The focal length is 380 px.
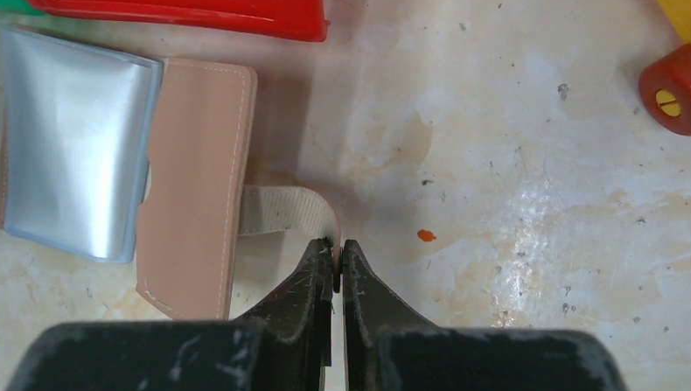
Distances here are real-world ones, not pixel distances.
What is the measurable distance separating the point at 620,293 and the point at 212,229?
0.155 metres

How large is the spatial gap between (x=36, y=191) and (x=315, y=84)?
14.3 cm

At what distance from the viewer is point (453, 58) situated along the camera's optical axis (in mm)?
146

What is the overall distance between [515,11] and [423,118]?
0.051m

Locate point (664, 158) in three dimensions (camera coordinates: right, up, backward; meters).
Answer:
(0.115, 0.013, -0.134)

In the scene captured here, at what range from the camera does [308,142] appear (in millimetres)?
163

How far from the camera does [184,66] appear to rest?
0.144 m

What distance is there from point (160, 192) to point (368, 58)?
10.1cm

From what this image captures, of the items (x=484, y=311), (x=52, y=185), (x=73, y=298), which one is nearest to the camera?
(x=484, y=311)

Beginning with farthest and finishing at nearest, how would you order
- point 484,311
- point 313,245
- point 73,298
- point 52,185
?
point 73,298 → point 52,185 → point 484,311 → point 313,245

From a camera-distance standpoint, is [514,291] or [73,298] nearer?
[514,291]

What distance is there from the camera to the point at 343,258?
0.404ft

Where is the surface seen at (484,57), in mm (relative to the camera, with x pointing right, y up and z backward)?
(53, 53, -143)

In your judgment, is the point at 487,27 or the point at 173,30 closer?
the point at 487,27

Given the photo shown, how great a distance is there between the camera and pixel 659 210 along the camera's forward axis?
136 millimetres

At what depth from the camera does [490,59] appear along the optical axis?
143 millimetres

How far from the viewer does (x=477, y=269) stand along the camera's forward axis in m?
0.153

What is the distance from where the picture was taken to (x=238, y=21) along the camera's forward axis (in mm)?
131

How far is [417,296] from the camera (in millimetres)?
159

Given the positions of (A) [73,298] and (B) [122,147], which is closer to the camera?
(B) [122,147]

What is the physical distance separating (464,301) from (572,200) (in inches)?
2.26

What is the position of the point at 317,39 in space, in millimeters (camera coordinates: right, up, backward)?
(-10, 54, -131)

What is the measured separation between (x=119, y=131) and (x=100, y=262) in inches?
2.89
